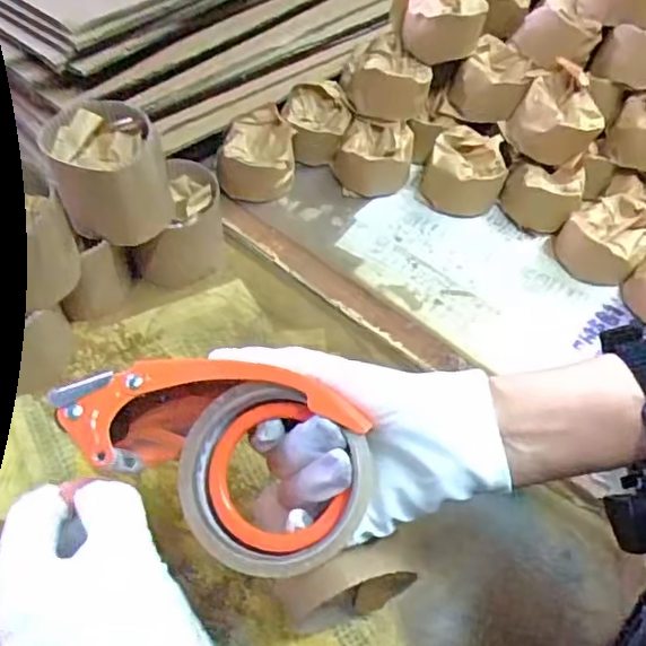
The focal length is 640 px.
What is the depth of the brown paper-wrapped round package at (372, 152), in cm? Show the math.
Endpoints: (331, 162), (412, 161)
Actual size: about 8.1 cm
Size in pixels = sqrt((412 - 331)^2 + (162 - 161)^2) = 81 px
Distance = focal length * actual size / size in pixels = 640 * 8.1 / 81 = 64.0 cm
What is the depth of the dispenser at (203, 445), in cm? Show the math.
Endpoints: (96, 373), (337, 554)
Actual size: about 15.7 cm
Size in pixels = sqrt((337 - 96)^2 + (554 - 373)^2) = 301 px
Distance = focal length * actual size / size in pixels = 640 * 15.7 / 301 = 33.4 cm
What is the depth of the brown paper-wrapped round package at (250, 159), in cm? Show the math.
Endpoints: (267, 104), (267, 202)
Actual size: about 9.7 cm
Size in pixels = 202 - 104 = 98 px
Distance = focal length * actual size / size in pixels = 640 * 9.7 / 98 = 63.3 cm
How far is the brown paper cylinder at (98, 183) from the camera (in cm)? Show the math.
Endpoints: (115, 100), (116, 246)
Actual size: about 11.0 cm
Size in pixels = sqrt((116 - 115)^2 + (246 - 100)^2) = 146 px
Distance = focal length * actual size / size in pixels = 640 * 11.0 / 146 = 48.2 cm
